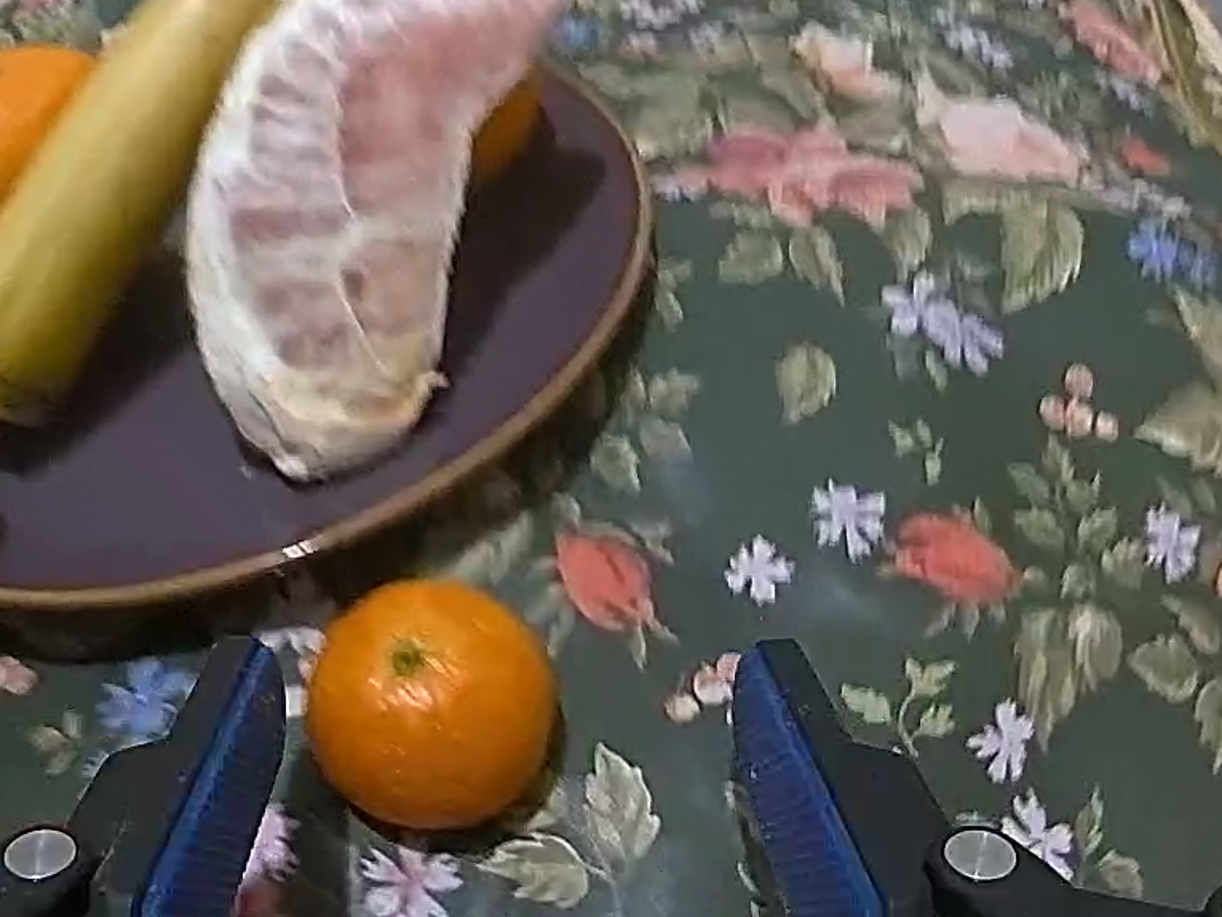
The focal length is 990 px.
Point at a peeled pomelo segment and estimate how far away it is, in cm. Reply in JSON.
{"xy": [331, 182], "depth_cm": 16.9}
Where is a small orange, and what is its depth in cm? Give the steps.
Location: (428, 687)
Opposite edges: (432, 580), (432, 829)
Size in the image = 829 − 580 = 249 px
True size ≈ 3.3 cm
Depth = focal length × true size ÷ size in the image = 990 × 3.3 ÷ 249 = 13.1 cm
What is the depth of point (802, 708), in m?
0.102
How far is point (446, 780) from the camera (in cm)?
11.9
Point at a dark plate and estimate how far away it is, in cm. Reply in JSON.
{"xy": [134, 499], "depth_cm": 17.5}
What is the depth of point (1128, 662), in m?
0.147
